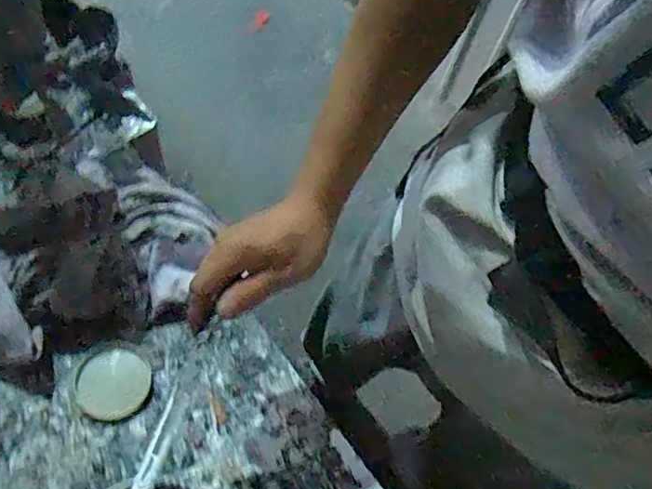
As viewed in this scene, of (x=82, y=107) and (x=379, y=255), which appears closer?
(x=379, y=255)

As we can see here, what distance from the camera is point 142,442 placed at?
0.511 m

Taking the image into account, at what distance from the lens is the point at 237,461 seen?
0.518 metres

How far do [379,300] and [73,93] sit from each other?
1.454 ft

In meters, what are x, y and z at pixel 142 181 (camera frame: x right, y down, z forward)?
(-0.231, -0.079, 0.655)

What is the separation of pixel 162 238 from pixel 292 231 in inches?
9.32

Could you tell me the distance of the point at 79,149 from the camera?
0.673 metres

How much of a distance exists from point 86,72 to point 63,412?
0.398 m

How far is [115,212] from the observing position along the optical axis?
59.1 cm

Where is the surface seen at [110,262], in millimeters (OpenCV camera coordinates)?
(-239, 20, 572)

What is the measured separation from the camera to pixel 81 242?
0.554m

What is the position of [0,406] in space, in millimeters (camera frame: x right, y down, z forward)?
(-326, 163, 500)

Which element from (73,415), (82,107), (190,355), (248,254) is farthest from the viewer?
(82,107)

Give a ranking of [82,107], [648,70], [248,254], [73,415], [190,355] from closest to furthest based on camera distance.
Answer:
[648,70] < [248,254] < [73,415] < [190,355] < [82,107]

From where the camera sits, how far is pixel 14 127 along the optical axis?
61.1cm

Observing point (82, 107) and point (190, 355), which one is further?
point (82, 107)

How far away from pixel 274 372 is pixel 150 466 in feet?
0.739

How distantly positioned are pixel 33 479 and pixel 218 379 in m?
0.200

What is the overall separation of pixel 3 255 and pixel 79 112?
226 millimetres

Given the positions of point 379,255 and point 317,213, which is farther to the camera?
point 379,255

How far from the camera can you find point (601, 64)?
25.5 centimetres

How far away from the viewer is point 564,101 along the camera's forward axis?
0.282m

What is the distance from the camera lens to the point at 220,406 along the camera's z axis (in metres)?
0.548
